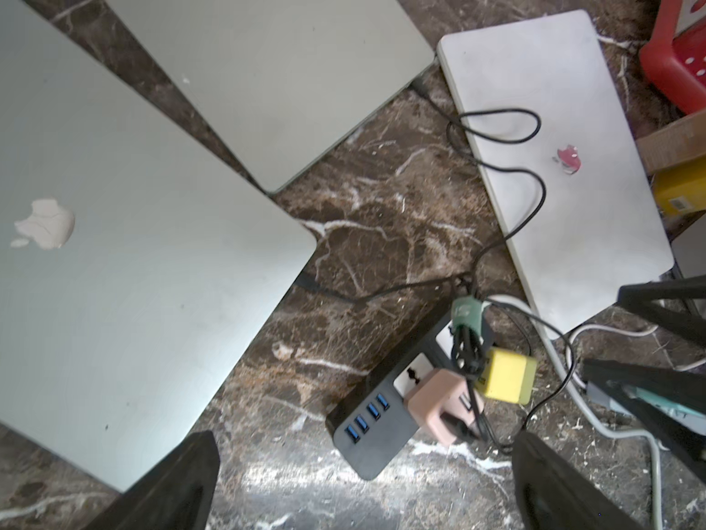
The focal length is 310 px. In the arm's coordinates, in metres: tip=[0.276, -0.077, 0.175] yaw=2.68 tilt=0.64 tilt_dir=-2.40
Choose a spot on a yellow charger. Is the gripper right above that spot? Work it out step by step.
Yellow charger: pixel (504, 382)
Where the gripper would land: (309, 365)
Offset right in the picture ~ 0.167 m
Offset up in the picture ~ -0.017 m
Picture right, in the arm's axes = (cos(yaw), sin(yaw)) = (cos(2.68), sin(2.68)) = (-0.895, 0.445)
Picture up, in the arm's axes = (-sin(yaw), cos(yaw)) = (-0.445, -0.895)
Move = offset right * picture right + offset up * picture up = 0.167 * (-0.895, 0.445) + (-0.017) * (-0.445, -0.895) = (-0.142, 0.090) m
Target = tip + move = (0.276, -0.077) + (-0.142, 0.090) = (0.134, 0.013) m
Distance to move = sqrt((-0.142)**2 + 0.090**2) = 0.168 m
Lined up (within 0.02 m)? 0.168 >= 0.02, so no
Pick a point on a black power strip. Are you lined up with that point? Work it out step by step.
Black power strip: pixel (370, 422)
Where the gripper would land: (309, 365)
Offset right in the picture ~ 0.044 m
Offset up in the picture ~ -0.037 m
Picture right, in the arm's axes = (cos(yaw), sin(yaw)) = (cos(2.68), sin(2.68)) = (-0.895, 0.445)
Picture up, in the arm's axes = (-sin(yaw), cos(yaw)) = (-0.445, -0.895)
Move = offset right * picture right + offset up * picture up = 0.044 * (-0.895, 0.445) + (-0.037) * (-0.445, -0.895) = (-0.023, 0.053) m
Target = tip + move = (0.276, -0.077) + (-0.023, 0.053) = (0.253, -0.024) m
Distance to move = sqrt((-0.023)**2 + 0.053**2) = 0.058 m
Lined up (within 0.02 m)? 0.058 >= 0.02, so no
